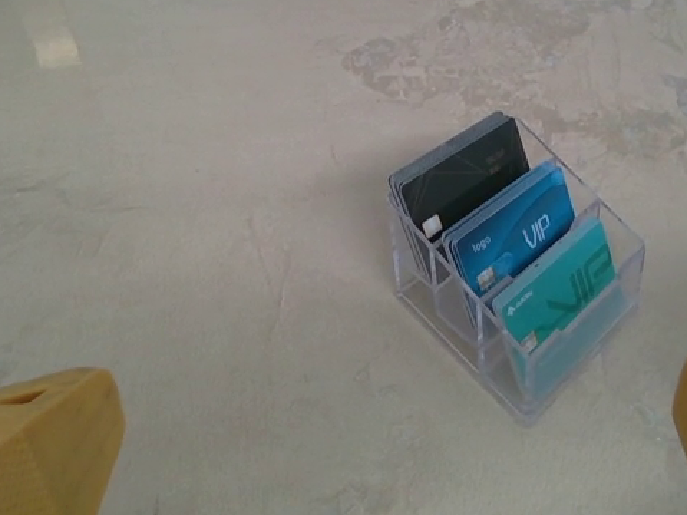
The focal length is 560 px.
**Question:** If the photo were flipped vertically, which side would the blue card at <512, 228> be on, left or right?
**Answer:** right

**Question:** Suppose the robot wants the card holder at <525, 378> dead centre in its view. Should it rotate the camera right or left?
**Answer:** right

